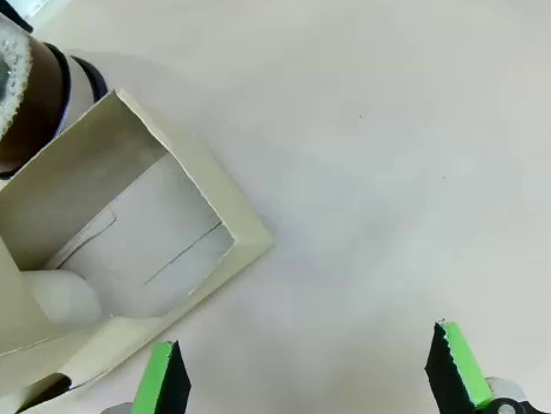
More than 60cm between the camera and the spot at pixel (48, 224)? Nope.
In terms of depth, which comes first from the camera: the spot at pixel (323, 37) or the spot at pixel (462, 365)? Use a full sentence. The nearer to the camera, of the spot at pixel (323, 37) and the spot at pixel (462, 365), is the spot at pixel (462, 365).
How far into the scene is the spot at pixel (355, 358), counting from the camera? Roughly is fine. Use a full sentence. The camera sees the spot at pixel (355, 358) at a depth of 23cm.
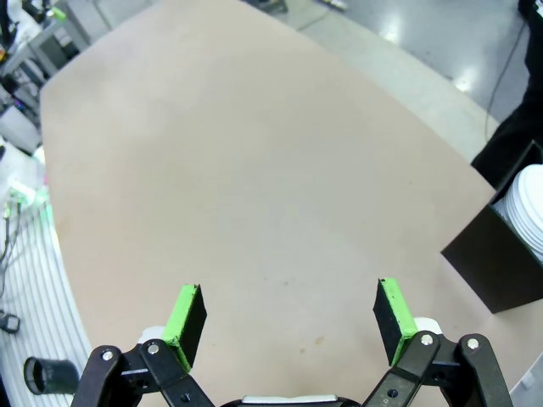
More than 20cm between the camera and the spot at pixel (480, 292)? Yep.
In terms of depth, which comes first from the camera: the spot at pixel (156, 51) or the spot at pixel (531, 252)? Use a full sentence. The nearer to the camera, of the spot at pixel (156, 51) and the spot at pixel (531, 252), is the spot at pixel (531, 252).
How far into the scene is the spot at pixel (302, 182), counting from the camera? Roughly is fine. Use a full sentence. The camera sees the spot at pixel (302, 182) at a depth of 42cm.
